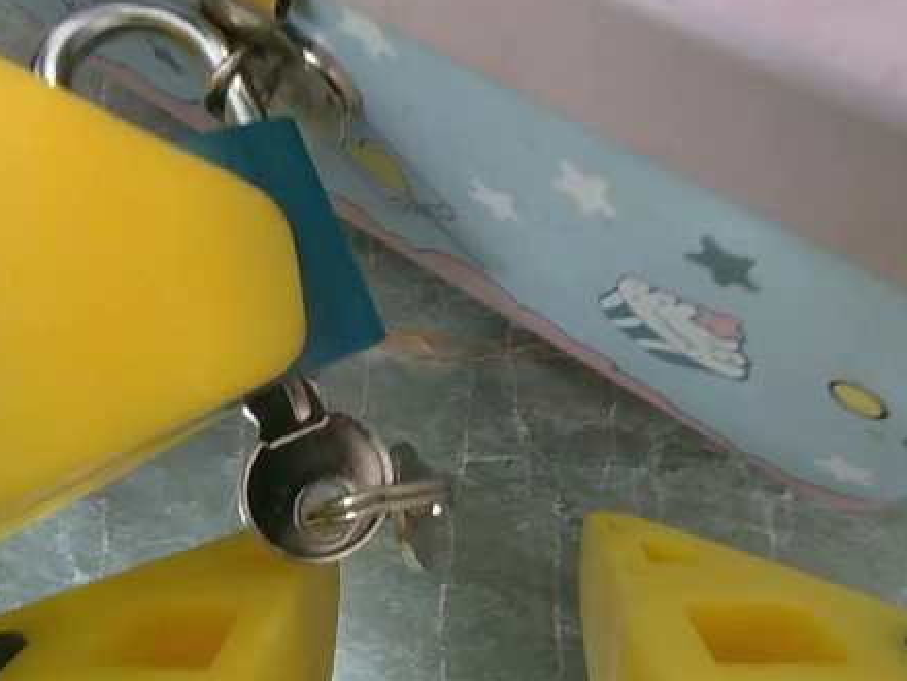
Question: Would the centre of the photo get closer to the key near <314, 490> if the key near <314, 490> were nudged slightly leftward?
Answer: no

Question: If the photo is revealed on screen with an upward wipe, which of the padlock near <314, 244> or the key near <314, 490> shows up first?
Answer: the key

